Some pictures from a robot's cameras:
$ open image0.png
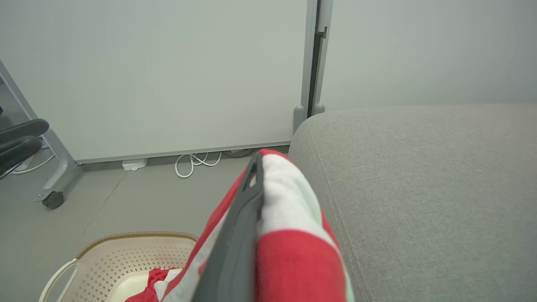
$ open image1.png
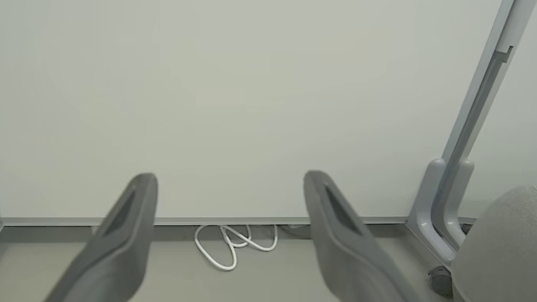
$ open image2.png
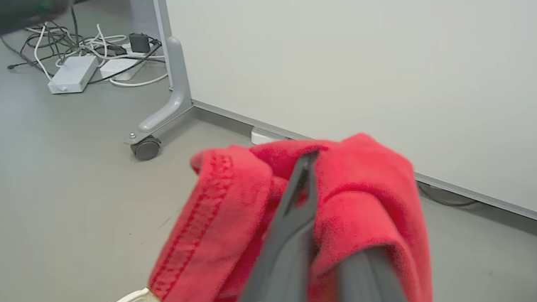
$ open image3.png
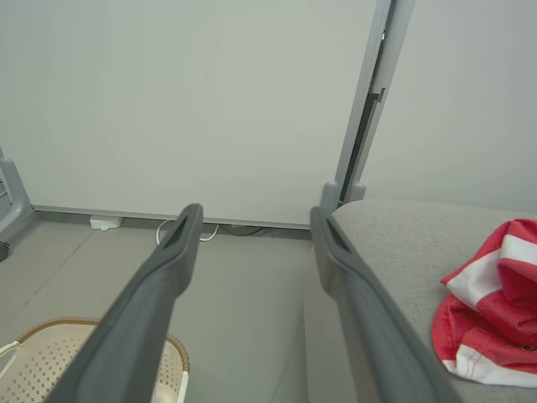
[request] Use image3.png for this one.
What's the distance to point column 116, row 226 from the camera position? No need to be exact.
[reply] Around 888 mm.
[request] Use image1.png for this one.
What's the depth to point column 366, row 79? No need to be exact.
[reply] Around 749 mm.
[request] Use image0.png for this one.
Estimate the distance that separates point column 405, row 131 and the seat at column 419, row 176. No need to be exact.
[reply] Around 124 mm.
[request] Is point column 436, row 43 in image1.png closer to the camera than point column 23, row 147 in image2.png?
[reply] Yep.
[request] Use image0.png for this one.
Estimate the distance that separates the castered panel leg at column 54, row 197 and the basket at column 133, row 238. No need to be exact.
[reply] Around 534 mm.
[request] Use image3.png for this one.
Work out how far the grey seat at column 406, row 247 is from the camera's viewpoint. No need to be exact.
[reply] Around 384 mm.
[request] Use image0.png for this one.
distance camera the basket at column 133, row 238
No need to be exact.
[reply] Around 455 mm.
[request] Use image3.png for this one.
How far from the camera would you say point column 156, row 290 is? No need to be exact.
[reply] Around 71 mm.
